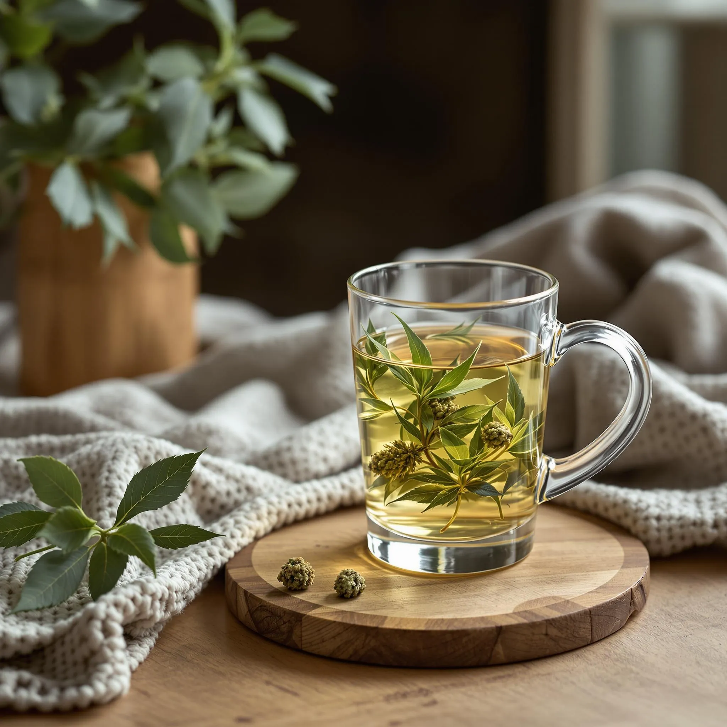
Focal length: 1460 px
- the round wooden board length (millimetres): 163
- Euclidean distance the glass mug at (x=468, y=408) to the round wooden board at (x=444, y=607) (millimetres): 77
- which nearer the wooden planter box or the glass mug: glass mug
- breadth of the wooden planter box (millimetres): 103
